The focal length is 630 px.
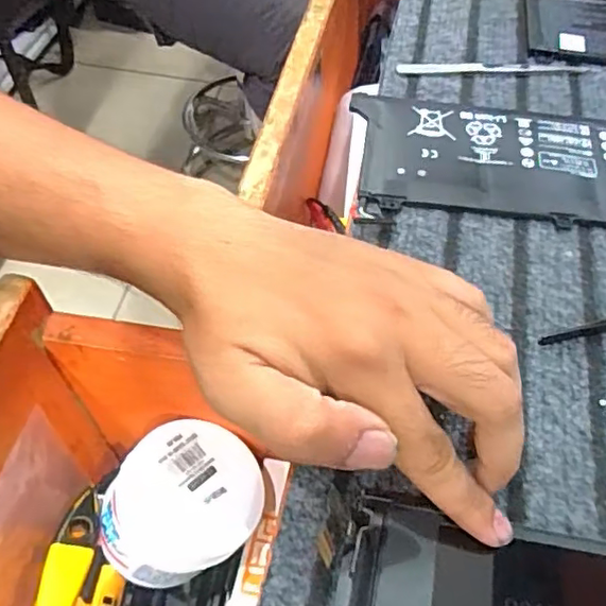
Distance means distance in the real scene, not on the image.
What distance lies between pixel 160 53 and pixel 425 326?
179.4cm

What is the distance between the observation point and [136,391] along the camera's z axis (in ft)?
1.199

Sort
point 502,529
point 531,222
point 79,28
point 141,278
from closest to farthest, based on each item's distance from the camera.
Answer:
point 502,529
point 141,278
point 531,222
point 79,28

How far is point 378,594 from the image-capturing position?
8.89 inches

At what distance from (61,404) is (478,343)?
0.254 m

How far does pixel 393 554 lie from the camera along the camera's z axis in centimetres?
23.2

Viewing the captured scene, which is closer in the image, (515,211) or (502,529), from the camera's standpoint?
(502,529)

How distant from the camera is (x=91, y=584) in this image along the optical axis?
0.353 metres

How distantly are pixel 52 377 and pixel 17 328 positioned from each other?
0.157ft

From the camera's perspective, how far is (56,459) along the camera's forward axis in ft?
1.255

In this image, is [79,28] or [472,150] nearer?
[472,150]

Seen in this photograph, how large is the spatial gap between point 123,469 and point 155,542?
0.042 meters

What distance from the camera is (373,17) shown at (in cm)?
67.4

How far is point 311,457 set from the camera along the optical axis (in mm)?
193

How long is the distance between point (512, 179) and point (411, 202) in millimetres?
62

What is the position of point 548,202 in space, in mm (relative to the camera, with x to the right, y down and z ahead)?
(137, -56, 339)

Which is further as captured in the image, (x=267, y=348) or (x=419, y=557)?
(x=419, y=557)

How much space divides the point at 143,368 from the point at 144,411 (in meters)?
0.058

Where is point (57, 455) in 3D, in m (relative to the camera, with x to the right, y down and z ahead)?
(-0.141, 0.089, 0.383)

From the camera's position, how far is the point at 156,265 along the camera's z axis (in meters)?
0.245

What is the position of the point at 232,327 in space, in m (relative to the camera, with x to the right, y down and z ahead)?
(-0.023, 0.008, 0.213)

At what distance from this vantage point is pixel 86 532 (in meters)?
0.357

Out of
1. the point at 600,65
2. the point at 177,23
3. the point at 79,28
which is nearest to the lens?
the point at 600,65
